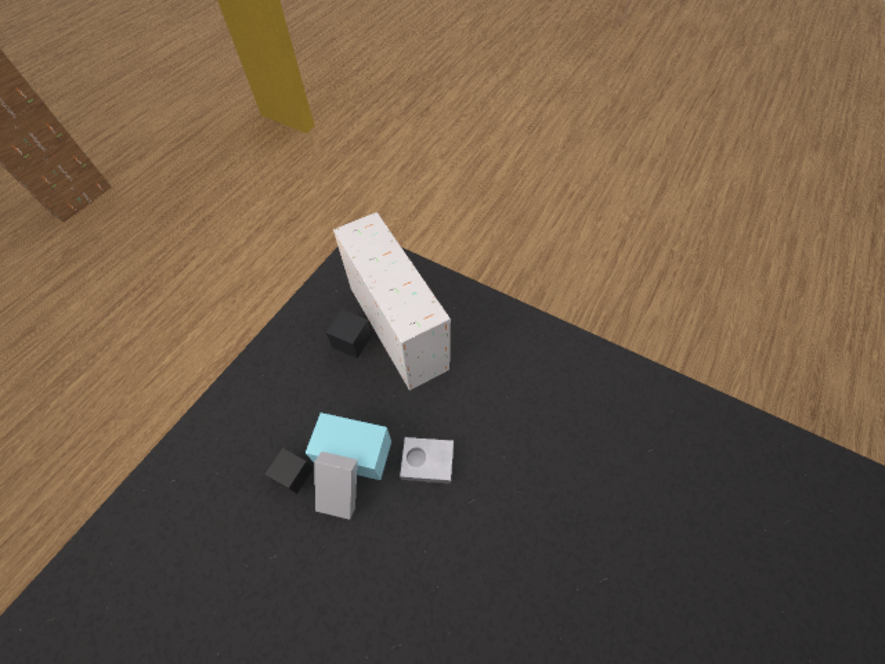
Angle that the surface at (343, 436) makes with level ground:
0°
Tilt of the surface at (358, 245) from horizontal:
0°
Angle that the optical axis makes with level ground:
59°
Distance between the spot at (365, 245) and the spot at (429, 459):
358 millimetres
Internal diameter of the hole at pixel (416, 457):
31 millimetres
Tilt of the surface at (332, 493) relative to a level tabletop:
56°
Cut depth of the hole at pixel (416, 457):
18 millimetres
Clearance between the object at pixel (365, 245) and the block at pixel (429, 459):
90 millimetres
